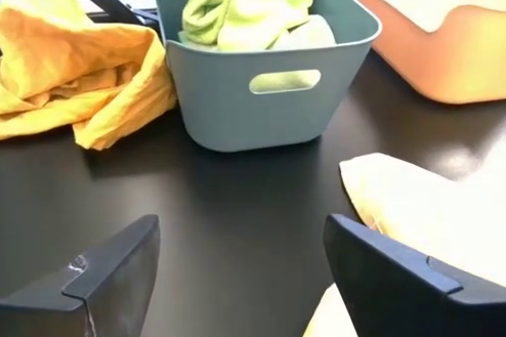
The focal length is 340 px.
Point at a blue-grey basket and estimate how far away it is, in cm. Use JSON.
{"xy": [237, 120], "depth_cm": 30.0}
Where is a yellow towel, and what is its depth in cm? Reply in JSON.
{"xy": [80, 75], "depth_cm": 36.9}
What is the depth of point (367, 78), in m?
0.45
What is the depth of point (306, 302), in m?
0.24
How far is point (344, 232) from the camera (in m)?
0.09
